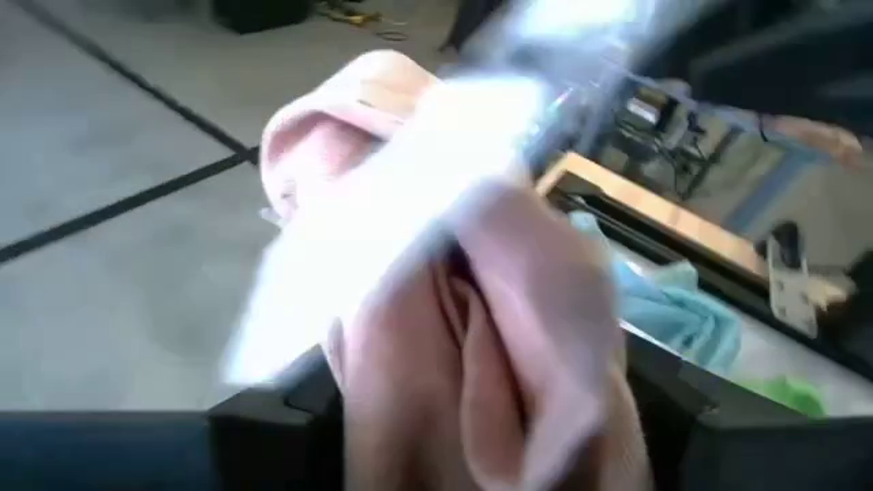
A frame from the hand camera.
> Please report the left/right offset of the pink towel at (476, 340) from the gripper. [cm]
Just about 0.4 centimeters to the left.
